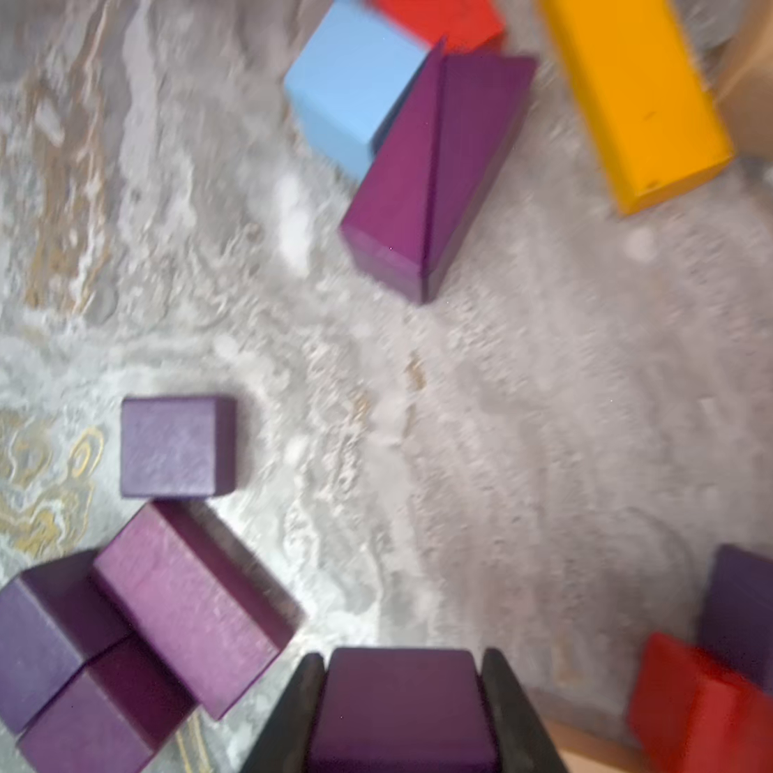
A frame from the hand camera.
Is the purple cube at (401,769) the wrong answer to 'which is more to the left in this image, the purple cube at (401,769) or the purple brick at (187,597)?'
Yes.
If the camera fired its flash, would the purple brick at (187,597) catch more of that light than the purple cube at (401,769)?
No.
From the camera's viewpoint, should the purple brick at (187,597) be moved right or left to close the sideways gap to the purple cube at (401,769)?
Right.
